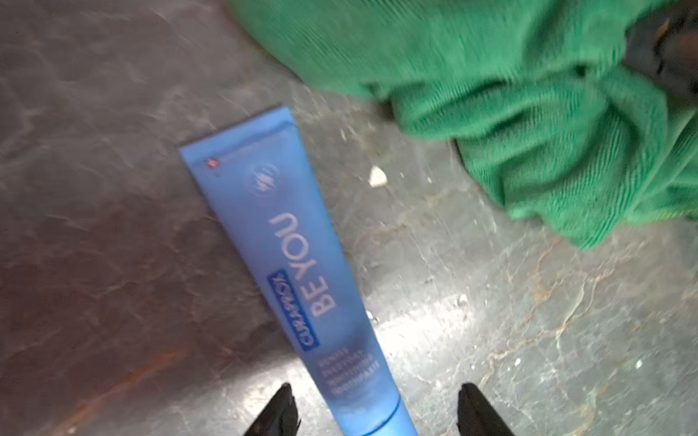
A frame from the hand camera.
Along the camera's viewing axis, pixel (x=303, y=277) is 0.121 m out.
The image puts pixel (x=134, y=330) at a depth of 0.128 m.
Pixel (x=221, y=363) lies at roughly 0.134 m from the camera.
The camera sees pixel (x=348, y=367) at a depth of 0.119 m.
